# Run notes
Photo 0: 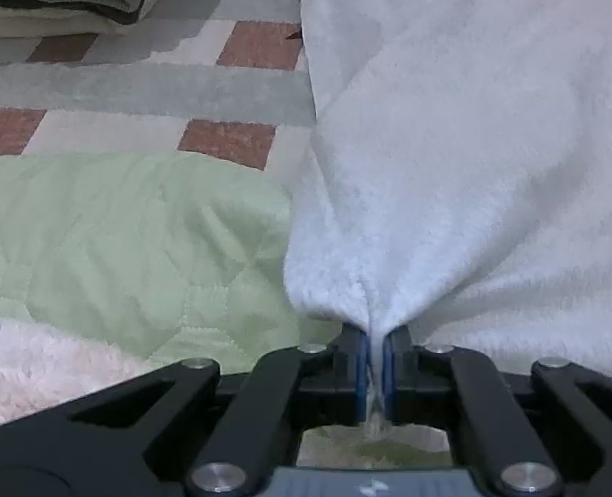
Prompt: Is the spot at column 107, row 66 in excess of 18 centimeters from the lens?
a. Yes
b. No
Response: a.

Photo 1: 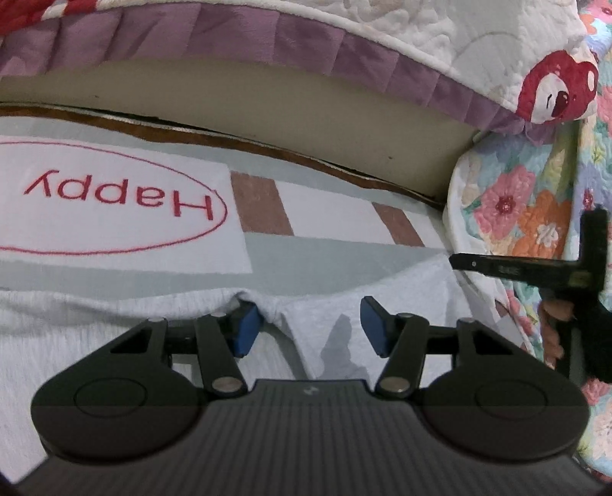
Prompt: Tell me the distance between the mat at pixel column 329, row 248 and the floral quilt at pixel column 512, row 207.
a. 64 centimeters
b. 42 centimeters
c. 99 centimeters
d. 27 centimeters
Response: b.

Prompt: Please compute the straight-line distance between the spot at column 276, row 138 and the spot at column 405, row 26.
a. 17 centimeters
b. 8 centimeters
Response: a.

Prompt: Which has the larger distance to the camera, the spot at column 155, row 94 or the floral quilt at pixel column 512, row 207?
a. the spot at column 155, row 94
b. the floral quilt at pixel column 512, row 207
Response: b.

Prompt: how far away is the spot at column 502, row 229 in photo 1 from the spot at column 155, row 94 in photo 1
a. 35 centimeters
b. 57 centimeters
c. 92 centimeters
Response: b.

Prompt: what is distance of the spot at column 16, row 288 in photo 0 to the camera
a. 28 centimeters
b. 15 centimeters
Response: a.

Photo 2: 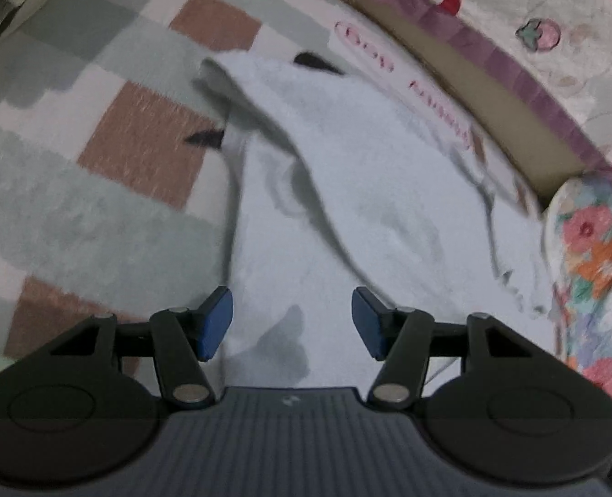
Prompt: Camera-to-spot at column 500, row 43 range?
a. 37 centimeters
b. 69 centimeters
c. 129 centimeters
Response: a.

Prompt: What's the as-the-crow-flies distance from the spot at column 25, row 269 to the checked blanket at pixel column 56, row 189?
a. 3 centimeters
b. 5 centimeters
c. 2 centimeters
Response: b.

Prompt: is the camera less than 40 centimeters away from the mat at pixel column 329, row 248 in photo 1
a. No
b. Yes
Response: b.

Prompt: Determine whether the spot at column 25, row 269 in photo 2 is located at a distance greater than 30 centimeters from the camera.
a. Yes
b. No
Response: b.

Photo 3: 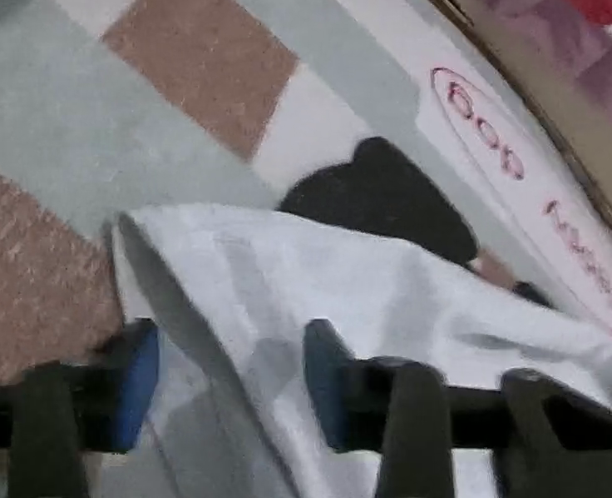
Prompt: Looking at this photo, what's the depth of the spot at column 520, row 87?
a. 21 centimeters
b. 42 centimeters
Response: b.

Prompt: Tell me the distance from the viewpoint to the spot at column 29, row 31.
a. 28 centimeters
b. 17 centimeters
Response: b.

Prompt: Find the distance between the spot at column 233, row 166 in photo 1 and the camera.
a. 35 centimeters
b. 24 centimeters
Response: b.

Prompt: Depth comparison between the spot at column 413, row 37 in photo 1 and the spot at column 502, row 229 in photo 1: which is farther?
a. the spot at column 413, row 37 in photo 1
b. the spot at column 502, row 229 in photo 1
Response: b.

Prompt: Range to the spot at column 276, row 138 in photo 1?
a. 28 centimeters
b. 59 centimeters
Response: a.

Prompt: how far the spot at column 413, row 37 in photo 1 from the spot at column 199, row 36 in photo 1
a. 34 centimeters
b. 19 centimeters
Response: b.

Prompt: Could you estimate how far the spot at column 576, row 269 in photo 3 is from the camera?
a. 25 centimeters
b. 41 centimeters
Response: b.

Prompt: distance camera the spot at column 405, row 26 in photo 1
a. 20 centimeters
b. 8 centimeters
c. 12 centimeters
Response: a.

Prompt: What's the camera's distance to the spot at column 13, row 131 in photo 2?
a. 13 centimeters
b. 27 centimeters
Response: a.

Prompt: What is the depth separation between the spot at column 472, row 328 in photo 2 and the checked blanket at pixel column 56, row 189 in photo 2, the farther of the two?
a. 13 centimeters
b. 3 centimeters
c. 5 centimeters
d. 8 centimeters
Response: c.

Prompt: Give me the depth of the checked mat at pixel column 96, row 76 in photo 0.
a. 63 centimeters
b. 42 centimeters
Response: b.

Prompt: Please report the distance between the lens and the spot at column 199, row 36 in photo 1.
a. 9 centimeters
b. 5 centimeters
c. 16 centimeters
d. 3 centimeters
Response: c.

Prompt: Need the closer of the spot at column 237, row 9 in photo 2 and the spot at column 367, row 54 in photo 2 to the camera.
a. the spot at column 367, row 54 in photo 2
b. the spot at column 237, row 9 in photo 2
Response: b.

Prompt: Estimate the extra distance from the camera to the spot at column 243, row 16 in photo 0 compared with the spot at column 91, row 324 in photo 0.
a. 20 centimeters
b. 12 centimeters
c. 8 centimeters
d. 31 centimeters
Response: a.

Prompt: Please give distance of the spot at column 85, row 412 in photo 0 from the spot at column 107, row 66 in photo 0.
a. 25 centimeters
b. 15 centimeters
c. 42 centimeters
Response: c.

